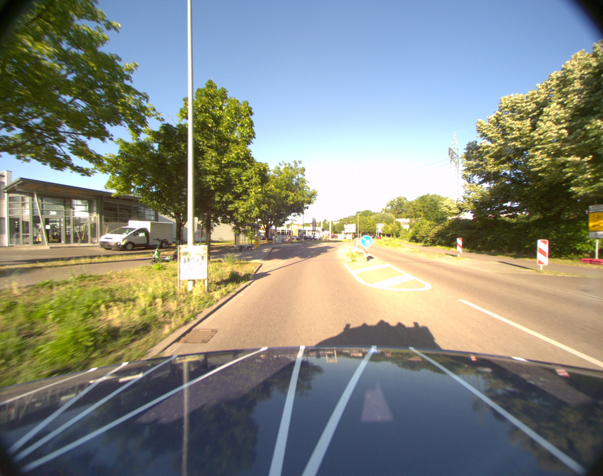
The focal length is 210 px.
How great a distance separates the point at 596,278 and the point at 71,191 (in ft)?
97.4

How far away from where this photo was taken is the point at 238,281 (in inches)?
272

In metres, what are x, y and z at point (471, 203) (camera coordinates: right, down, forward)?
(13.63, -2.95, 17.08)

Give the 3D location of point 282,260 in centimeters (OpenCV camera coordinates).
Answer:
(-136, 138, 1437)

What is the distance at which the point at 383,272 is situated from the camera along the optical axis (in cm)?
889

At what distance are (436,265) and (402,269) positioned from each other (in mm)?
3334

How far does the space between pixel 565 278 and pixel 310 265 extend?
386 inches

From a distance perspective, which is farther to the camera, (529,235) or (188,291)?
(529,235)

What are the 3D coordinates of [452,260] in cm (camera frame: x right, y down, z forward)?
(945, 124, 1333)

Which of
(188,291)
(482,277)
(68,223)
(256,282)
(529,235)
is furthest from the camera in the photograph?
(68,223)

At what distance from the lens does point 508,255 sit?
14.4 metres

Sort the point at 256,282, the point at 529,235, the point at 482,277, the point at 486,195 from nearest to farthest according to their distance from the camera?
the point at 256,282, the point at 482,277, the point at 529,235, the point at 486,195

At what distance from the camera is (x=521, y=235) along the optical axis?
50.5 feet

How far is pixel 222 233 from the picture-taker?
124 feet

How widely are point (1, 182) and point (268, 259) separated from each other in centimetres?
2243

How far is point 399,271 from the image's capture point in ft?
30.5

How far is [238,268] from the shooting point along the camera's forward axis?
10.0 metres

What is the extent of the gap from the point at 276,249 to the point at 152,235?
11.3 meters

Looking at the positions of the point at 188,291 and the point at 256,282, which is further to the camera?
the point at 256,282

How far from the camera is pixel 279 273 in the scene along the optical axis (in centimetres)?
952

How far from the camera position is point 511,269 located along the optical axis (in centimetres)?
973

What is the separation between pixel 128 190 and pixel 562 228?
27806 millimetres

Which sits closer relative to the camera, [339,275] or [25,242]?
[339,275]
